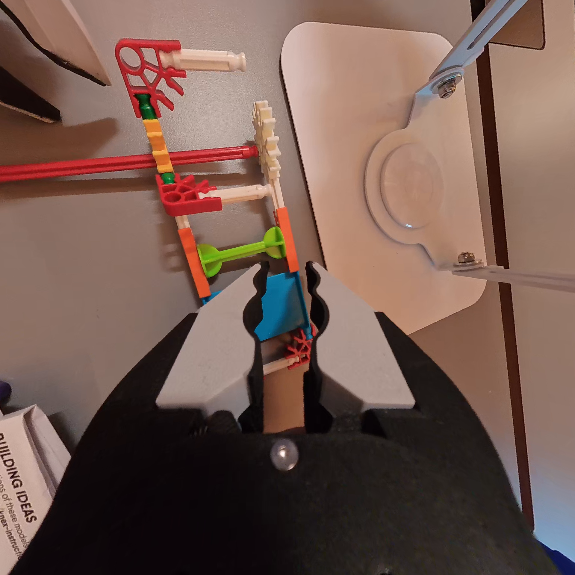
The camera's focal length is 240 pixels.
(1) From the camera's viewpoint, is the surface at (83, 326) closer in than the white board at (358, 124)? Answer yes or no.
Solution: yes
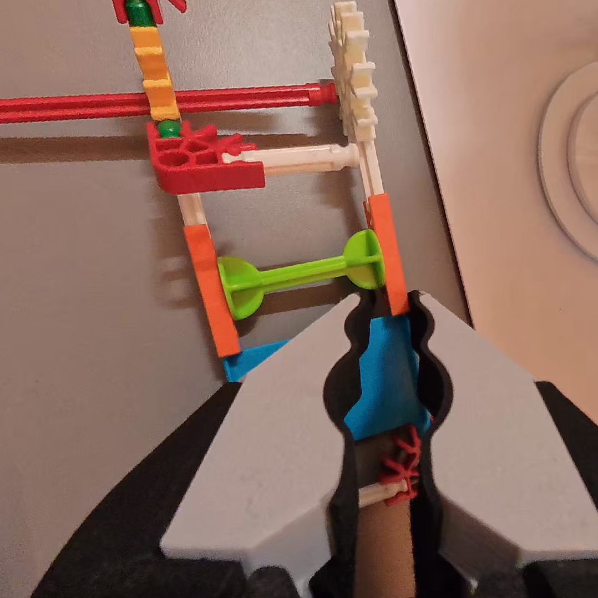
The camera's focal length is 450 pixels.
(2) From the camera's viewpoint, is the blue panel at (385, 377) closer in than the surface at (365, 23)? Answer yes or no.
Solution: yes
